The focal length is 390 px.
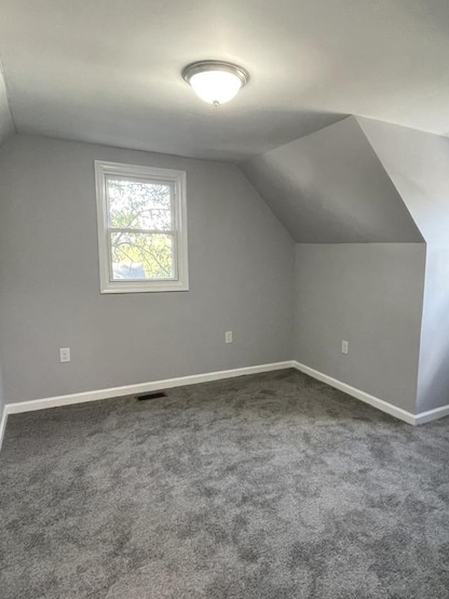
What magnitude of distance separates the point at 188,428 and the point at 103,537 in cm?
118

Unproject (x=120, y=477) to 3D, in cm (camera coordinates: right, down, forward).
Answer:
(-63, 110, 240)

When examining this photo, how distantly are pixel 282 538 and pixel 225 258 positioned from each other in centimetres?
277

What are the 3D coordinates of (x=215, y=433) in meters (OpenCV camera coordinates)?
(-0.06, 1.03, 2.94)

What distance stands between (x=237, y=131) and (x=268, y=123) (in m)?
0.28

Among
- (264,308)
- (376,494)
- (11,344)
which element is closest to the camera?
(376,494)

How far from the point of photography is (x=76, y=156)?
341 centimetres

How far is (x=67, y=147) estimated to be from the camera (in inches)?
133

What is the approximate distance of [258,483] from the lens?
2.28 m

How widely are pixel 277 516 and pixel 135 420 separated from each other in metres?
1.57

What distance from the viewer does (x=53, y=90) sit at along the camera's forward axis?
231 cm

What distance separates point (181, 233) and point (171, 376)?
1437 mm

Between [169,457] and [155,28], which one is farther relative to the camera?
[169,457]

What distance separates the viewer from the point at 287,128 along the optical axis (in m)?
2.81

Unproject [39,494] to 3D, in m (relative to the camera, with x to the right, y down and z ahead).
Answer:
(-1.05, 1.12, 2.26)

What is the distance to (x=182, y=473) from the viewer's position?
242cm

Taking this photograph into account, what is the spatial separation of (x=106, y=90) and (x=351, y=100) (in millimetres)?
1391

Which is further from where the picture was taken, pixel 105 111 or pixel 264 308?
pixel 264 308

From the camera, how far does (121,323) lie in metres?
3.70

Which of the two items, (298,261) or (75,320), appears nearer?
(75,320)

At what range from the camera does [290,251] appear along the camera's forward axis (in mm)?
4448

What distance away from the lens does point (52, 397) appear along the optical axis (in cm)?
349

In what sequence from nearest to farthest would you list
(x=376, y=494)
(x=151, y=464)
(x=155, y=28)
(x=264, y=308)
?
(x=155, y=28) → (x=376, y=494) → (x=151, y=464) → (x=264, y=308)
